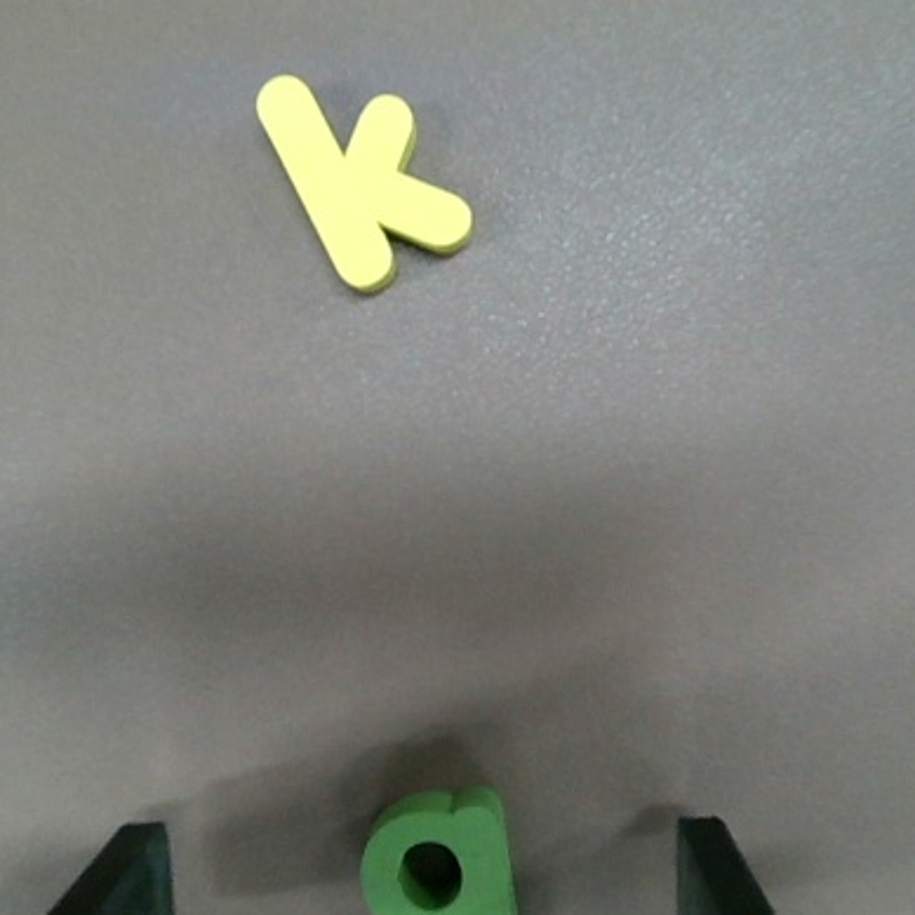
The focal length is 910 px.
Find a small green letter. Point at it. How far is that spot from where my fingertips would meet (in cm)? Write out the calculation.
Where the fingertips would meet: pixel (424, 841), depth: about 16.4 cm
Small green letter: pixel (436, 871), depth: about 15.6 cm
Forward = object depth - fingertip depth = 15.6 - 16.4 = -0.8 cm
Right of the fingertips: about 0.3 cm
Down from the fingertips: about 0.3 cm
Distance = sqrt(forward^2 + right^2 + down^2) = sqrt((-0.8)^2 + 0.3^2 + 0.3^2) = 0.9 cm
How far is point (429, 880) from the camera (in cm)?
15.6
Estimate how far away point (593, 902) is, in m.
0.16
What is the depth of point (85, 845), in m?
0.16
